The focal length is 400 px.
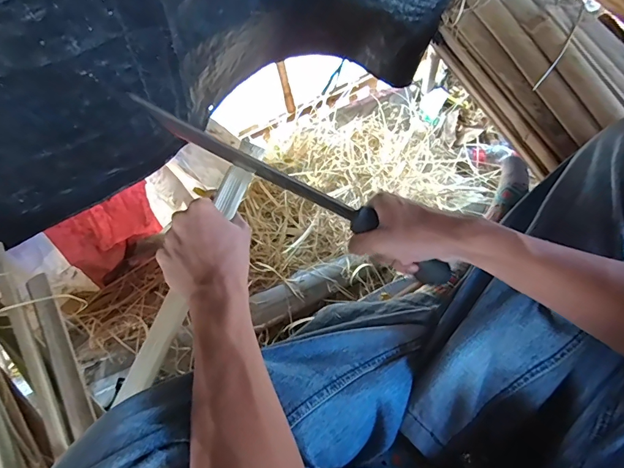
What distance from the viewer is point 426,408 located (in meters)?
0.404

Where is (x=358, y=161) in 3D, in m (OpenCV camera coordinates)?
(0.127, -0.198, 1.092)

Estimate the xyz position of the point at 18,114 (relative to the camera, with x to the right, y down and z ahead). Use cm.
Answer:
(-34.3, -14.0, 46.6)

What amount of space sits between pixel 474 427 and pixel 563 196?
11.15 inches

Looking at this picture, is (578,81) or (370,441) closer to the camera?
(370,441)

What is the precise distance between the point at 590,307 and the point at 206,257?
346mm

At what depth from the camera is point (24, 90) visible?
0.442 metres

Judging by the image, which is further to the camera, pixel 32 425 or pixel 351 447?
pixel 32 425

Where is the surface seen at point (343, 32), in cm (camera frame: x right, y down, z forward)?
(5.3, -34.5, 68.5)

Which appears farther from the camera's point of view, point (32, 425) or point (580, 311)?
point (32, 425)

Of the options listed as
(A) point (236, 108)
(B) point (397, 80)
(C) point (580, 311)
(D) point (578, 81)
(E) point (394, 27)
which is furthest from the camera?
(A) point (236, 108)

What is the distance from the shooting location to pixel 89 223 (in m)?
0.801

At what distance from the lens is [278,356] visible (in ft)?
1.284

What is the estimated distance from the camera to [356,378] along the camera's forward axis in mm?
381

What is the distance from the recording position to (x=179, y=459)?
298mm

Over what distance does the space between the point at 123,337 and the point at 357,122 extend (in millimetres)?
820

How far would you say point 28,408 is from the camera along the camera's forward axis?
51.6cm

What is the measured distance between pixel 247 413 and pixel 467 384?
229 mm

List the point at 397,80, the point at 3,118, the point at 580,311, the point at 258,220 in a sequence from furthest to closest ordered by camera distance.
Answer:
1. the point at 258,220
2. the point at 397,80
3. the point at 3,118
4. the point at 580,311

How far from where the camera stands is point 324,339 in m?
0.411

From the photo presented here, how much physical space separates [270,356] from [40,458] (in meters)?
0.326

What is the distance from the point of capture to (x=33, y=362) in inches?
20.38

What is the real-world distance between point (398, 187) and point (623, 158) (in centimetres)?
69.9
